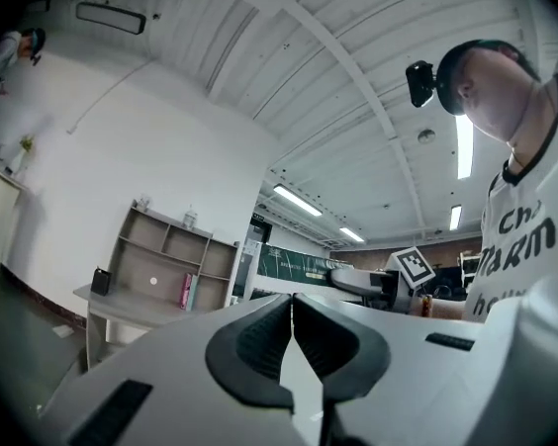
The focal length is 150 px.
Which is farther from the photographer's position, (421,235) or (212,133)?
(421,235)

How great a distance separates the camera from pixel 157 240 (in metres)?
0.976

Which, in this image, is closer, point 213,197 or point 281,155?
point 213,197

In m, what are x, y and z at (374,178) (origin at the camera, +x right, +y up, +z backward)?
(1.638, 0.780, -2.226)

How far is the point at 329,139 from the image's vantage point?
1.837 m

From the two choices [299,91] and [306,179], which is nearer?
[299,91]

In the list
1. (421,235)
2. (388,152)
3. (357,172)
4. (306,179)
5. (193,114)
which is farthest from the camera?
(421,235)

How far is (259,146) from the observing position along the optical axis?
1738 mm

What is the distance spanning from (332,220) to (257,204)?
1.970 meters

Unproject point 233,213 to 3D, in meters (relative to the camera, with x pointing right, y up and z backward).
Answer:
(-0.431, 0.095, -1.406)

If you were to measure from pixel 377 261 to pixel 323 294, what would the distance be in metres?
5.353

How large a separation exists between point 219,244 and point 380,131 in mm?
2267

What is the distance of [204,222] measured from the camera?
4.013 ft

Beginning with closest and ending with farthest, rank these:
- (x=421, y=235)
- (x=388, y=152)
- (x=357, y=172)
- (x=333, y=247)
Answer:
(x=388, y=152) < (x=357, y=172) < (x=421, y=235) < (x=333, y=247)

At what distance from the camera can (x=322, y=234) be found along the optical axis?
4680 millimetres

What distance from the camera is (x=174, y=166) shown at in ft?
3.695

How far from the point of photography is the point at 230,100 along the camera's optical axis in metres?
1.536

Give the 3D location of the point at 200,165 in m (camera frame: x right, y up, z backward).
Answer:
(-0.737, 0.531, -1.271)

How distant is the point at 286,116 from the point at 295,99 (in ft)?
0.843

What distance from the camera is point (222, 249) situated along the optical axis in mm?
1269

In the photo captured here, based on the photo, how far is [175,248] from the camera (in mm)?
1046

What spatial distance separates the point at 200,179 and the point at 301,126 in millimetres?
1423

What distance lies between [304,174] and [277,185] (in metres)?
0.601
